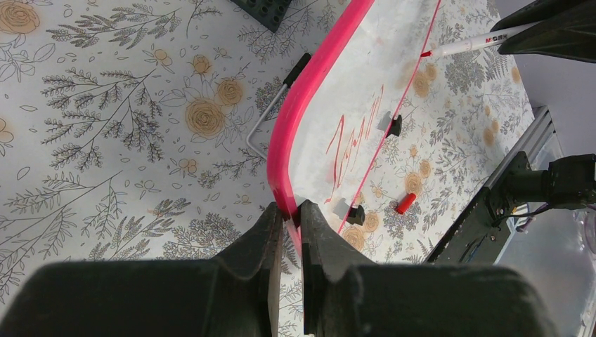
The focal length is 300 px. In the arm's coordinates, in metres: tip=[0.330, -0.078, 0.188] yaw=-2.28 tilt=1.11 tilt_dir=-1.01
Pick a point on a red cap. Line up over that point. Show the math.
Red cap: pixel (406, 203)
Where the gripper would land: (206, 213)
Offset right in the image ≈ 0.290 m
Offset up in the image ≈ 0.017 m
Image right, in the arm's axes = (cos(yaw), sin(yaw)) = (cos(-2.28), sin(-2.28)) = (-0.651, -0.759)
Image up, in the arm's axes = (-sin(yaw), cos(yaw)) = (0.759, -0.651)
Move = offset right * image right + offset up * image up = 0.290 * (-0.651, -0.759) + 0.017 * (0.759, -0.651) = (-0.176, -0.231) m
Goal = tip + move = (0.330, -0.078) + (-0.176, -0.231) = (0.154, -0.309) m
Distance to move = sqrt((-0.176)^2 + (-0.231)^2) = 0.290 m
Lined up already (within 0.02 m)? 0.290 >= 0.02, so no
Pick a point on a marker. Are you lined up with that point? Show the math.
Marker: pixel (491, 38)
Where the gripper would land: (206, 213)
Offset right in the image ≈ 0.147 m
Offset up in the image ≈ 0.125 m
Image right, in the arm's axes = (cos(yaw), sin(yaw)) = (cos(-2.28), sin(-2.28)) = (-0.651, -0.759)
Image up, in the arm's axes = (-sin(yaw), cos(yaw)) = (0.759, -0.651)
Move = offset right * image right + offset up * image up = 0.147 * (-0.651, -0.759) + 0.125 * (0.759, -0.651) = (-0.001, -0.193) m
Goal = tip + move = (0.330, -0.078) + (-0.001, -0.193) = (0.329, -0.271) m
Distance to move = sqrt((-0.001)^2 + (-0.193)^2) = 0.193 m
Lined up (within 0.02 m)? 0.193 >= 0.02, so no
